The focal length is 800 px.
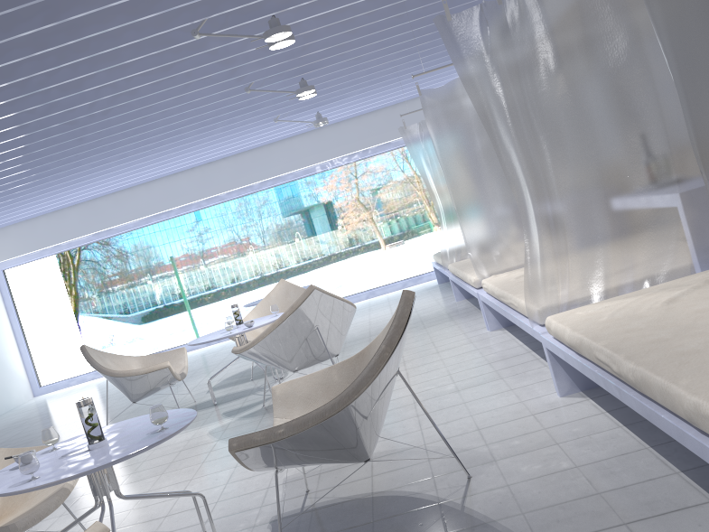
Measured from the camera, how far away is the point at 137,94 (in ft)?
19.9

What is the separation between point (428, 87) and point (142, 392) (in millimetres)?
6102

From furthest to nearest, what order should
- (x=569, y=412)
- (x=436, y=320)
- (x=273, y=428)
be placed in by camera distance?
1. (x=436, y=320)
2. (x=569, y=412)
3. (x=273, y=428)

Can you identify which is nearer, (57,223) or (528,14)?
(528,14)

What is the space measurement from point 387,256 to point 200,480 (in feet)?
29.1

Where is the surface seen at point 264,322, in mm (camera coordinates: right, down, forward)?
(-687, 432, 6051)

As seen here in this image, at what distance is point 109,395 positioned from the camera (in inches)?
354

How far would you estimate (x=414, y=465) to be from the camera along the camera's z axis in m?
3.40

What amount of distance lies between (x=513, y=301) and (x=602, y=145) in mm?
1134

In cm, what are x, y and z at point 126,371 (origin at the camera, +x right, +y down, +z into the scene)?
(-172, 80, 596)

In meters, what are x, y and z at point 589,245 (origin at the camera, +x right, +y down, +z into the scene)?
(1.09, -0.10, 3.80)

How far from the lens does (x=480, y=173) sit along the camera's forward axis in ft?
19.6

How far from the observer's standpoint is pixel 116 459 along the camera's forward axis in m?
2.60

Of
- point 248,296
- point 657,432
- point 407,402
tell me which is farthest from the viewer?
point 248,296

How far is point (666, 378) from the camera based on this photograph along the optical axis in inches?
87.8

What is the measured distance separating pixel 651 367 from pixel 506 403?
162 centimetres

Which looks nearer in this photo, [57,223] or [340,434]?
[340,434]

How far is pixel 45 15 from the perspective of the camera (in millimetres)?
3970

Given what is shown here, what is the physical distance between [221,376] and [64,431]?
5.07 ft

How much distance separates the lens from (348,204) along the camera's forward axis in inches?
503

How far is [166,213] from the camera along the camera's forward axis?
1120cm

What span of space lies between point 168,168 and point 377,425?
8369mm

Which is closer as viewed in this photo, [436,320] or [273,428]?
[273,428]
